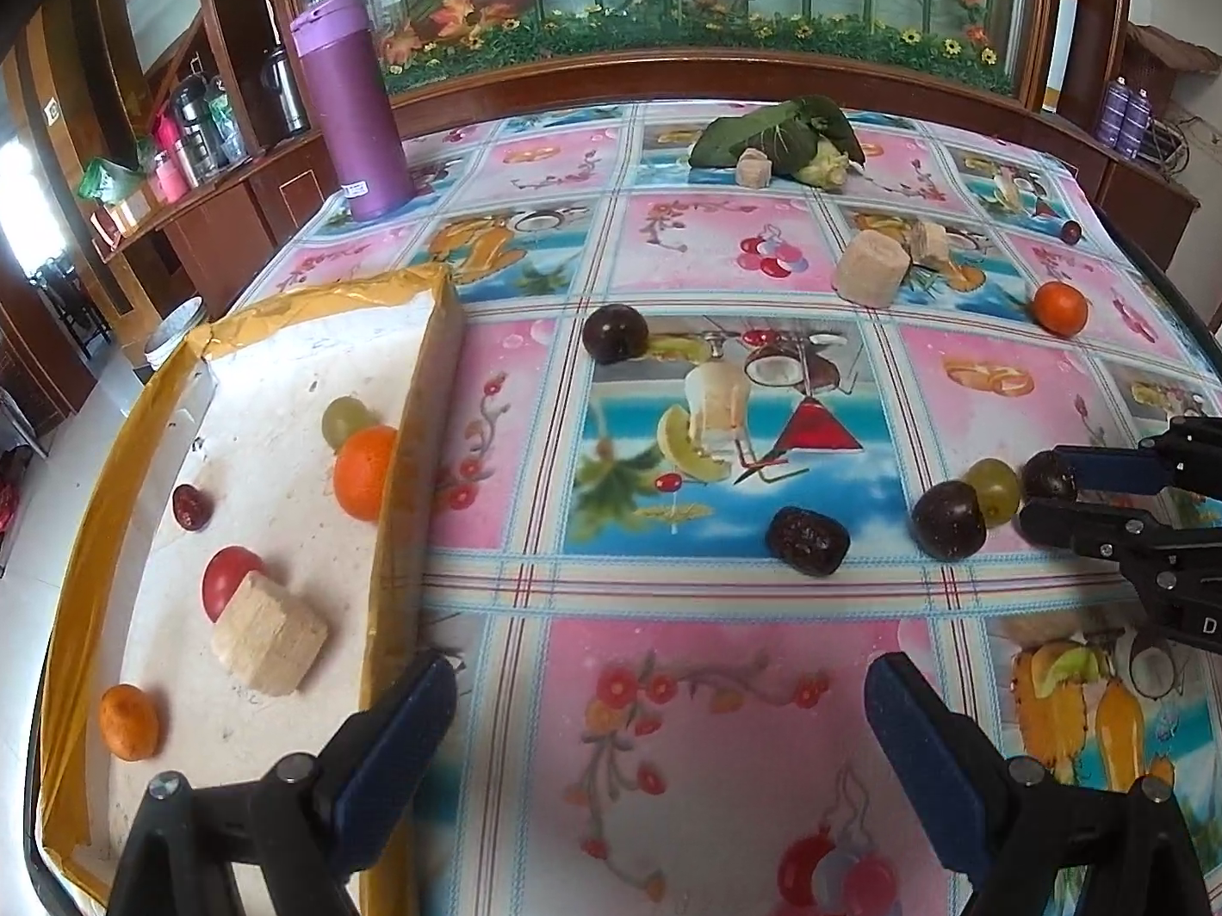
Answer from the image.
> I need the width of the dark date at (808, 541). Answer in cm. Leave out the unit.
2.5
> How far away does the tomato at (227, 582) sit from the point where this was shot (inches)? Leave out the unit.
5.7
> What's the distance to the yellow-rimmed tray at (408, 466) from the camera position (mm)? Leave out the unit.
159
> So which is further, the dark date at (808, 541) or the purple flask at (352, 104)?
purple flask
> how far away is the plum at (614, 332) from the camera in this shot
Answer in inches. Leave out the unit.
8.2
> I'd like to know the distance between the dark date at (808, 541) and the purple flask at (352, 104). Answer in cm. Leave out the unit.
45.0
